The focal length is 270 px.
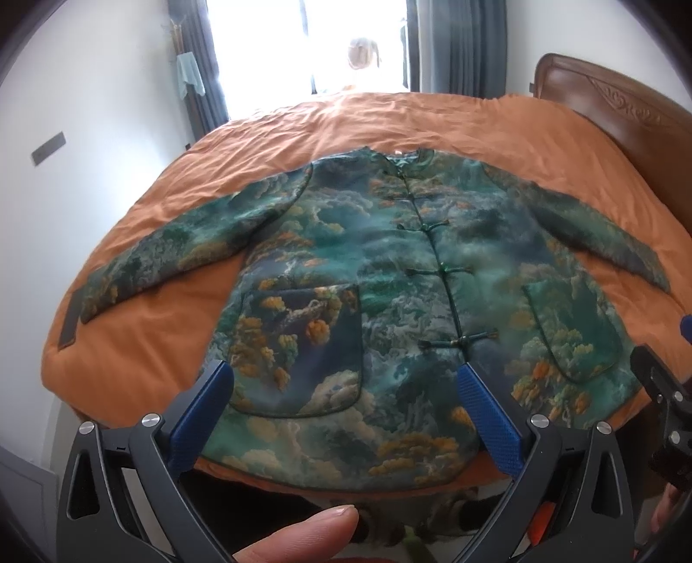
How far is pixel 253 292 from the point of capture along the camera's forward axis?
30.7 cm

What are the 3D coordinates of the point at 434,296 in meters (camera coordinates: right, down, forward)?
(0.097, 0.010, 0.278)

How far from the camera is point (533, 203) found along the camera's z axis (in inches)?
15.61

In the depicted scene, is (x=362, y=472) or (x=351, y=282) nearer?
(x=362, y=472)

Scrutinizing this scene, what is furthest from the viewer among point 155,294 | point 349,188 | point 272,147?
point 272,147

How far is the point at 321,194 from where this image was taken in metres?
0.451

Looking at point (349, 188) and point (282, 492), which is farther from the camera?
point (349, 188)

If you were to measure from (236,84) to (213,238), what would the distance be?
2772 mm

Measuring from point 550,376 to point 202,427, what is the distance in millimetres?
293

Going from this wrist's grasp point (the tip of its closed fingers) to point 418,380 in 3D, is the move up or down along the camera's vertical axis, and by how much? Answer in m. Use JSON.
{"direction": "down", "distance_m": 0.046}

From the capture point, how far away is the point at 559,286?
27.2 centimetres

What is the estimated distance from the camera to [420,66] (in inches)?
69.58

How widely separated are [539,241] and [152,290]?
625mm

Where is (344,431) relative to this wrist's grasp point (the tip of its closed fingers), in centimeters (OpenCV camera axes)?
(0.1, 8.6, 7.1)

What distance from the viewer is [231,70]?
1.875m

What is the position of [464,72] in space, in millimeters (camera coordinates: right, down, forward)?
(1059, -1873, 1596)

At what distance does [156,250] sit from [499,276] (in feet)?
1.698

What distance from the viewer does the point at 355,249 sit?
34.4 centimetres

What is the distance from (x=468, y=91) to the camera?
67.98 inches

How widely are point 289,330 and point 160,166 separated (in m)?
2.207

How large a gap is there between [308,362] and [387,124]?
822 millimetres

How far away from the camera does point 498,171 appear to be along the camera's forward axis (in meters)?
0.477

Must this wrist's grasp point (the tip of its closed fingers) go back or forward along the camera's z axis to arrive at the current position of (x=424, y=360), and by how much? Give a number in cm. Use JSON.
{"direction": "forward", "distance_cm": 9.9}

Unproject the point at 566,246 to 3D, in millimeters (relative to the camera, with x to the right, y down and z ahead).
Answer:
(394, -71, 346)

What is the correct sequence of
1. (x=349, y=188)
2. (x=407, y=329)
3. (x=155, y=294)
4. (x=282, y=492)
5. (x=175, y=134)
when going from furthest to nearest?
(x=175, y=134) → (x=349, y=188) → (x=155, y=294) → (x=407, y=329) → (x=282, y=492)

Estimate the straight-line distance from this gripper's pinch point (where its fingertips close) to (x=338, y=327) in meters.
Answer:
0.132
